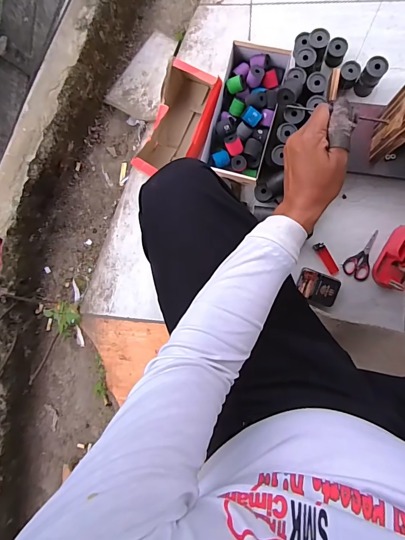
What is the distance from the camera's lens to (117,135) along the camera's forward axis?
911mm

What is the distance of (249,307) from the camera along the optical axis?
412mm

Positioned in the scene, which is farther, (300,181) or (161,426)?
(300,181)

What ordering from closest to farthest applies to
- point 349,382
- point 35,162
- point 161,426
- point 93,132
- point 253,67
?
1. point 161,426
2. point 349,382
3. point 253,67
4. point 35,162
5. point 93,132

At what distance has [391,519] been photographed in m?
0.306

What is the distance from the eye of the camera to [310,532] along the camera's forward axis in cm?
25.9

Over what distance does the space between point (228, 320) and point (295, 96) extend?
50.2 cm

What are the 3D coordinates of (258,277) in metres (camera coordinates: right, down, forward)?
(0.069, 0.008, 0.419)

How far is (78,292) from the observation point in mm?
930

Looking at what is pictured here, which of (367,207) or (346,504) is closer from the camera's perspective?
(346,504)

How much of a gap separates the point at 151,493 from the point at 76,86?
0.835m

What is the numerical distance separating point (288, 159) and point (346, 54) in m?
0.515

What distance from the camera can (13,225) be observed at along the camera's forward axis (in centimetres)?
80.9

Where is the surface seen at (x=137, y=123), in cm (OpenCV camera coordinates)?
(-17.3, -39.5, 88.2)

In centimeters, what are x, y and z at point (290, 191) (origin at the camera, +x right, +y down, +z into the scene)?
(12.0, -10.7, 44.7)

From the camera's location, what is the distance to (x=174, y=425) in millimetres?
307

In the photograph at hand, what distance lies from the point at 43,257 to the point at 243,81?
685 millimetres

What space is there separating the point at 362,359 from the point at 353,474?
0.450m

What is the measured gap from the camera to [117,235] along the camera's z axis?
882mm

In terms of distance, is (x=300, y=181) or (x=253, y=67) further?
(x=253, y=67)

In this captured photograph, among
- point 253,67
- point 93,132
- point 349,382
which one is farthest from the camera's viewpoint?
point 93,132

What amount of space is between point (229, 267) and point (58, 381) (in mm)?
754

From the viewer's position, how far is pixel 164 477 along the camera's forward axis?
0.264 metres
